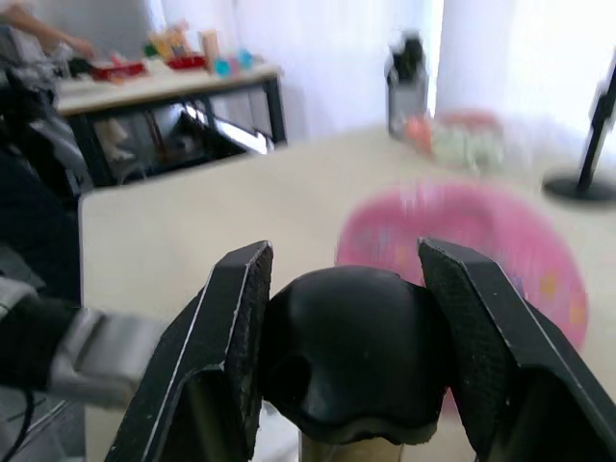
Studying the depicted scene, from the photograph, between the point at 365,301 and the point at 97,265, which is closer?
the point at 365,301

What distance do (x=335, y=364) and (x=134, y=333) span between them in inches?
9.47

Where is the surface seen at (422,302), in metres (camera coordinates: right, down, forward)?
(0.024, 0.016, 0.079)

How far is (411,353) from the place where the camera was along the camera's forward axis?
69 millimetres

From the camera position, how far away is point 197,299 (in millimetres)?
68

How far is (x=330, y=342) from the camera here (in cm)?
7.0

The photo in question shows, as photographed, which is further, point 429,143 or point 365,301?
point 429,143

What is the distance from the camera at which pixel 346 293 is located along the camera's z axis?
0.253 feet

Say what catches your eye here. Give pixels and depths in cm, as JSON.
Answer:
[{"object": "black handle", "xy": [351, 347], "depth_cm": 6.9}]

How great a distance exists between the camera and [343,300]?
75 millimetres

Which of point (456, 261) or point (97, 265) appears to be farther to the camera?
point (97, 265)

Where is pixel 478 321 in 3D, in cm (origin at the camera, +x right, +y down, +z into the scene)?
(3.0, 1.6, 6.5)

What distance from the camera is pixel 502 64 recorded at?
28.88 inches

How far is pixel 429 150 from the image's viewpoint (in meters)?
0.666

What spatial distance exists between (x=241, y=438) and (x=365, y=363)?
0.080ft

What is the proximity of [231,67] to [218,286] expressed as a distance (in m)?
1.489

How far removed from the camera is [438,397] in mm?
69

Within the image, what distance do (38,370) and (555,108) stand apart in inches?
31.87
